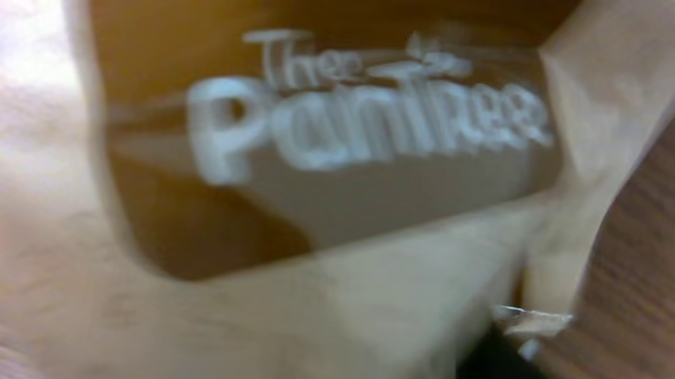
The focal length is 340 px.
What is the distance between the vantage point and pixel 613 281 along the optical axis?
10.9 cm

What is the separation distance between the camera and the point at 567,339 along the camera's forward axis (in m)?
0.116

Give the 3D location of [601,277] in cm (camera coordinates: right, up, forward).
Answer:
(8.3, -2.8, 10.8)

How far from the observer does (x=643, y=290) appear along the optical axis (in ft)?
0.363

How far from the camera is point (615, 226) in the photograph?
0.334 ft

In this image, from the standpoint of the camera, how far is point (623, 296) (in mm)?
111

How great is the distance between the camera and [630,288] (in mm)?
110

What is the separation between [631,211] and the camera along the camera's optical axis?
0.329 ft

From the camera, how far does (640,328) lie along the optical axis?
116 mm

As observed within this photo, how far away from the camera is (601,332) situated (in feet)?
0.381
